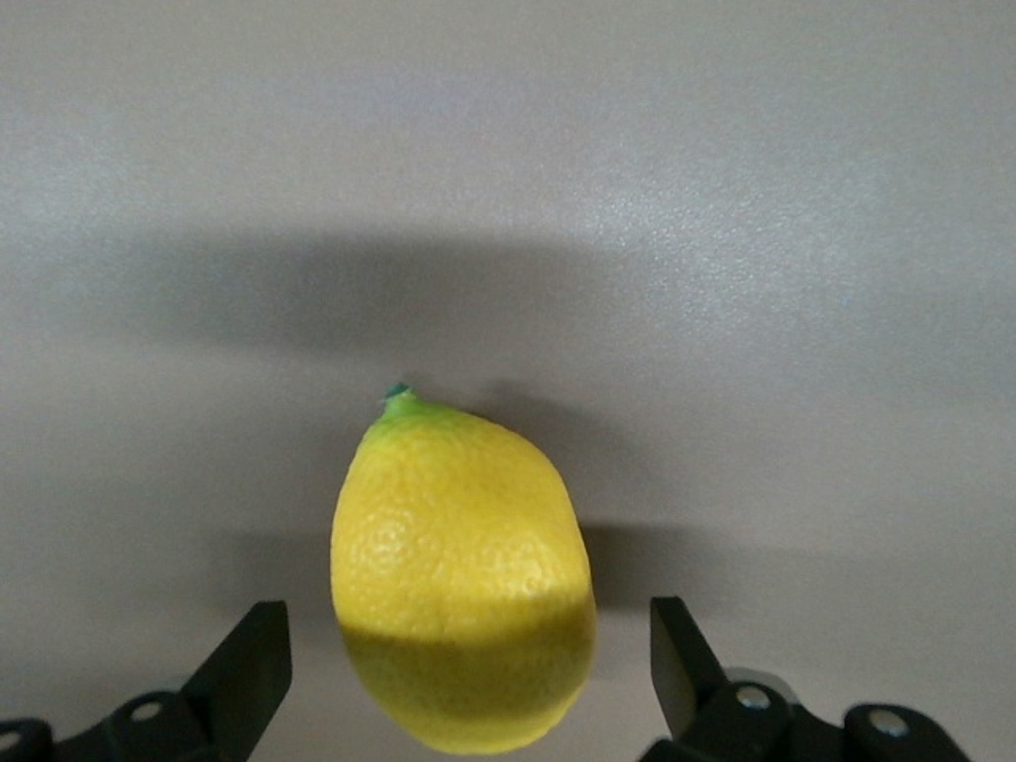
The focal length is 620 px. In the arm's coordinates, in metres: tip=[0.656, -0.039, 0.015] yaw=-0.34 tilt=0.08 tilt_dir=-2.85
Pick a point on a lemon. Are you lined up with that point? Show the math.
Lemon: at (461, 572)
Where the gripper would land: (471, 607)
Error right in the image ≈ 0.003 m
Error up in the image ≈ 0.028 m
Image right, in the arm's axes = (cos(yaw), sin(yaw)) = (cos(-0.34), sin(-0.34)) = (0.943, -0.333)
Image up, in the arm's axes = (-sin(yaw), cos(yaw)) = (0.333, 0.943)
Move = error right * image right + error up * image up = 0.003 * (0.943, -0.333) + 0.028 * (0.333, 0.943) = (0.012, 0.025) m
New position = tip + move = (0.656, -0.039) + (0.012, 0.025) = (0.668, -0.014) m
Length of the move = sqrt(0.012^2 + 0.025^2) = 0.028 m
Lined up (within 0.02 m)? 0.028 >= 0.02, so no
